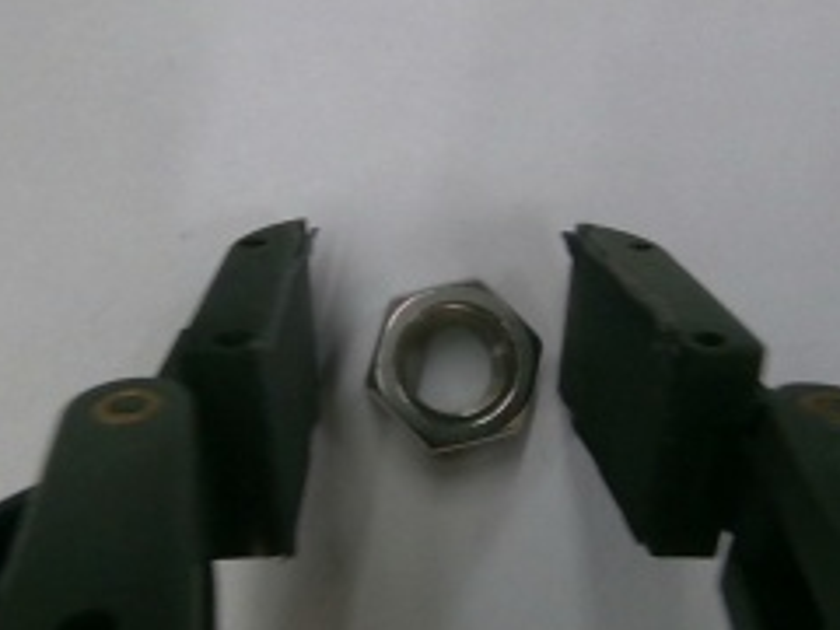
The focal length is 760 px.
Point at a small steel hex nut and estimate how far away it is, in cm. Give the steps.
Pixel: (453, 306)
Endpoints: (394, 306), (522, 426)
Span in pixels = √((522 - 394)² + (426 - 306)²) = 175 px
Actual span ≈ 2.2 cm
Distance from the camera = focal length × actual span / span in pixels = 760 × 2.2 / 175 = 9.6 cm
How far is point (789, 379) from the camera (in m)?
0.112
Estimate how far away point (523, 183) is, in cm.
11.1
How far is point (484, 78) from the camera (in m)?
0.112
